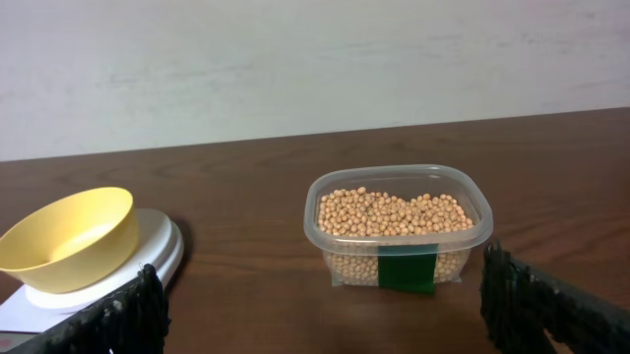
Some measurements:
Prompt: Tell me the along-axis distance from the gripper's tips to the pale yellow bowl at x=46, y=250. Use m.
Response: 0.186 metres.

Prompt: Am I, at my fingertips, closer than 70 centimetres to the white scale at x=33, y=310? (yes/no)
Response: Yes.

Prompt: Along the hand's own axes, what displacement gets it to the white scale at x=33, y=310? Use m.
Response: 0.259 metres left, 0.165 metres down, 0.142 metres forward.

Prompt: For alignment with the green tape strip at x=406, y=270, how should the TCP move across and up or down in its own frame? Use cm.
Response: 7.9 centimetres right, 11.6 centimetres down.

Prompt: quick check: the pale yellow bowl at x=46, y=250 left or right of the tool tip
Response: Left.

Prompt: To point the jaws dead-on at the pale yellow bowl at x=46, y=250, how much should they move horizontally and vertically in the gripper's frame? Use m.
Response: 0.271 metres left, 0.131 metres down.

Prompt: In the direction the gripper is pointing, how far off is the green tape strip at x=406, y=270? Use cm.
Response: 14.2 centimetres.

